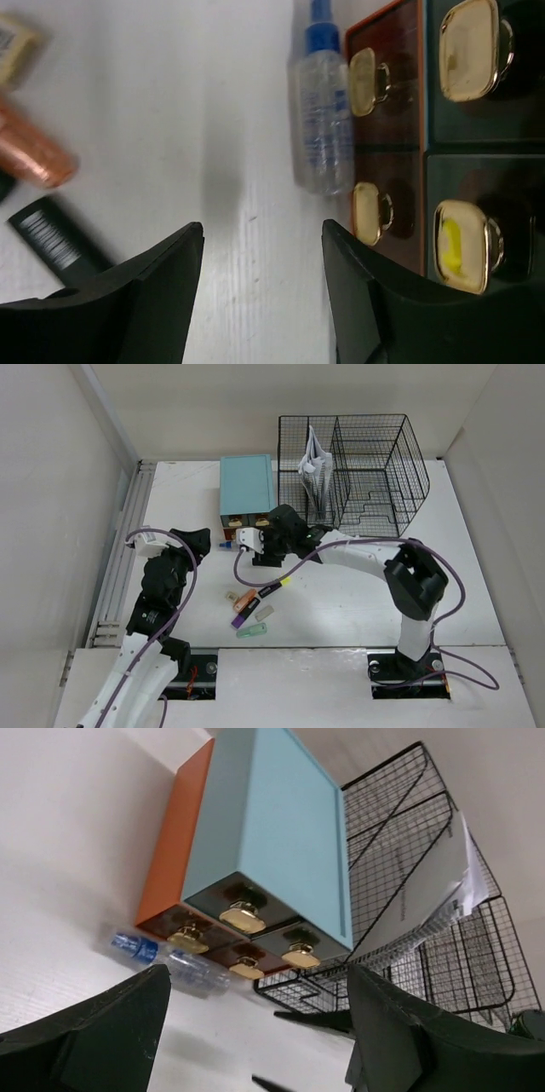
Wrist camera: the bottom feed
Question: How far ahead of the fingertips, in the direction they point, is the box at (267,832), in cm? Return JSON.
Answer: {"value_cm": 17.8}

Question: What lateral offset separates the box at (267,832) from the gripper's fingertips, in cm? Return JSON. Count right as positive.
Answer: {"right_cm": 0.5}

